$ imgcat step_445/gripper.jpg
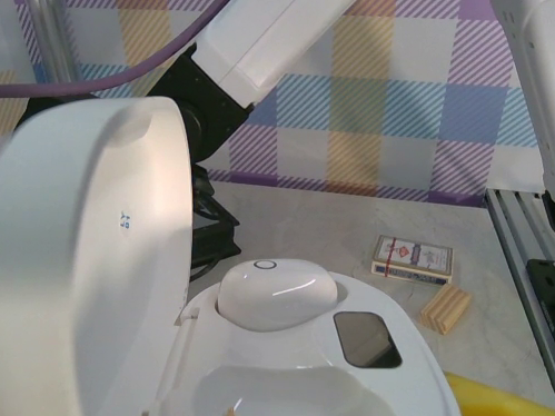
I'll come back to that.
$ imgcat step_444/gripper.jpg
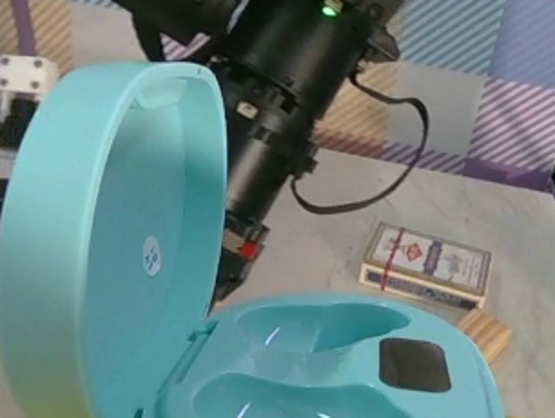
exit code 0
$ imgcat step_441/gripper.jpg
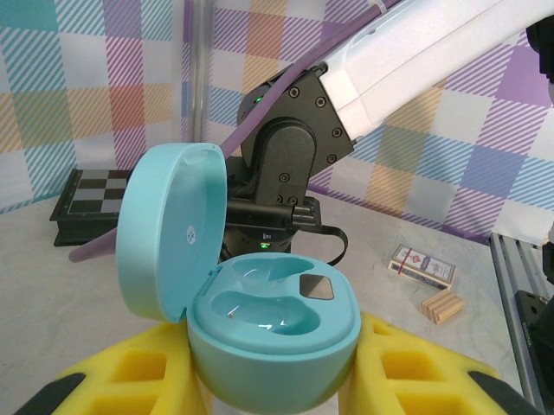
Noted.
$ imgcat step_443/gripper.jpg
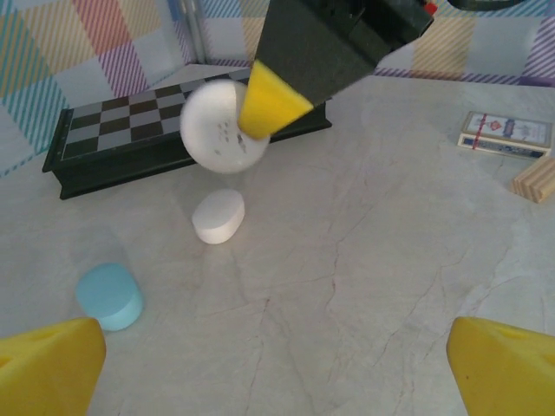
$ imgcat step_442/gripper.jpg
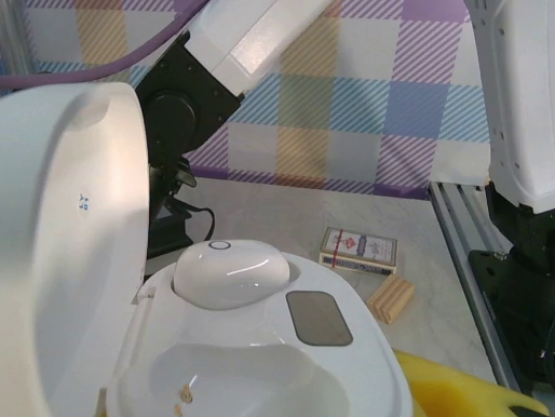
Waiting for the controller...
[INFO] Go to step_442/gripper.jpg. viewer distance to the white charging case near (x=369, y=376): 57 millimeters
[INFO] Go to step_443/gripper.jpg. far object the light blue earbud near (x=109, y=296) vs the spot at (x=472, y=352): the light blue earbud near (x=109, y=296)
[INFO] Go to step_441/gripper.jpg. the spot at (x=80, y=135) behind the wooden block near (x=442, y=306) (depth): 189 millimeters
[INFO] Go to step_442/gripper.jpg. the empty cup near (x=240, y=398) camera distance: 54 millimeters
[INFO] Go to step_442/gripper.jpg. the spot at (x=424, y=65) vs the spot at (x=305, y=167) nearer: the spot at (x=424, y=65)
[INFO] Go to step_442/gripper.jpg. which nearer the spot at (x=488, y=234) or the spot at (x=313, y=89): the spot at (x=488, y=234)
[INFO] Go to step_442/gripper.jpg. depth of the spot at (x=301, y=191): 680 millimeters
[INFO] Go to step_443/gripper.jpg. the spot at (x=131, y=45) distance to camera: 640 millimeters
